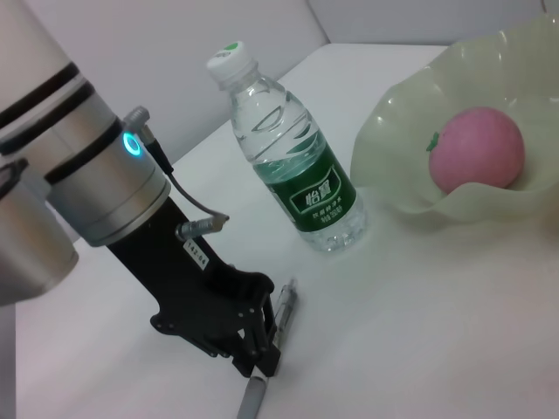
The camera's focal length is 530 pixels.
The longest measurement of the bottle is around 17.9cm.
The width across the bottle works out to 5.8cm.
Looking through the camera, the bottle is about 38.8cm away.
